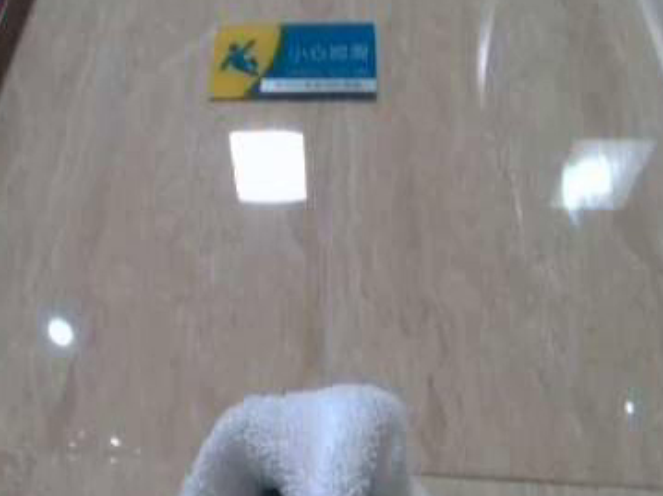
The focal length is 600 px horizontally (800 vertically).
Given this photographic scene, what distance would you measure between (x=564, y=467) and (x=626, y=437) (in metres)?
0.036

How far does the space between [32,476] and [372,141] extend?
264mm

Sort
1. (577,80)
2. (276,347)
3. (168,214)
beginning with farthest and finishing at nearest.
1. (577,80)
2. (168,214)
3. (276,347)

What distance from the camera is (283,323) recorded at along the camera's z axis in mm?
347

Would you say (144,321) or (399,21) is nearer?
(144,321)

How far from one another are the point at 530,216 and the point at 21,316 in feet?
1.045

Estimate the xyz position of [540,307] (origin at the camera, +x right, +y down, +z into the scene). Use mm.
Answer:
(118, 26, 349)

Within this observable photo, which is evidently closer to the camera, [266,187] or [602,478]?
[602,478]

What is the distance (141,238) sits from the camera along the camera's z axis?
0.378 meters

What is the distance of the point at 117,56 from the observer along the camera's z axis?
45.2 cm

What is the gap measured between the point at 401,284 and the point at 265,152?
0.396 ft

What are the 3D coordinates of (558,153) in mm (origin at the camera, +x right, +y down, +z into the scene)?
(146, -45, 403)

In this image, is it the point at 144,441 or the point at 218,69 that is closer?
the point at 144,441

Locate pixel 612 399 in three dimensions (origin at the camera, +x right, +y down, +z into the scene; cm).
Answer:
(14.7, 6.0, 32.0)

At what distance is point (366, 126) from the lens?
42.0cm

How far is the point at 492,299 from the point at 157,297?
19.9cm

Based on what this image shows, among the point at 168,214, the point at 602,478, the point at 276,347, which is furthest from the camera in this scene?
the point at 168,214

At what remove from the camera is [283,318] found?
1.143 ft

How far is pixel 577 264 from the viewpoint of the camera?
0.362m

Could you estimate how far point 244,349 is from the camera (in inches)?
13.30

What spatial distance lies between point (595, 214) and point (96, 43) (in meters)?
0.368

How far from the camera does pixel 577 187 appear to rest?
38.9 cm

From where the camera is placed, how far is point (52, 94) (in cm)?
43.0
